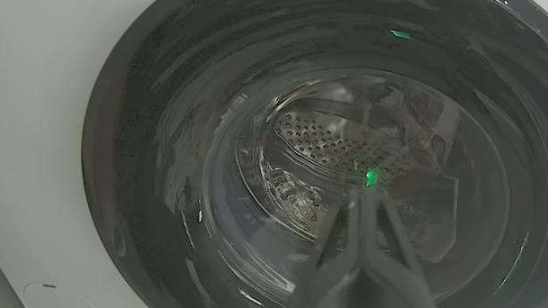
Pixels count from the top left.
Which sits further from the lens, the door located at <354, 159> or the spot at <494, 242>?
door located at <354, 159>
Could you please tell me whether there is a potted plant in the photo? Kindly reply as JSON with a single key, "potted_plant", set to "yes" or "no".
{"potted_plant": "no"}
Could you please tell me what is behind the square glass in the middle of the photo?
The glass is round, with a perforated metal drum behind it.
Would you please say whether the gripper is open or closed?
It looks closed.
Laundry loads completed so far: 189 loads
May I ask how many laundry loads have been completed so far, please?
189 loads
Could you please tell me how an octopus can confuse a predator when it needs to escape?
An octopus can release a cloud of dark ink that hides it while it swims away.
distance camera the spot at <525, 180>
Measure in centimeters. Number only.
37.0
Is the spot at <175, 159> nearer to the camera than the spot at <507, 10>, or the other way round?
spot at <507, 10>
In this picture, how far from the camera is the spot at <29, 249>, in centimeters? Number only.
59.7
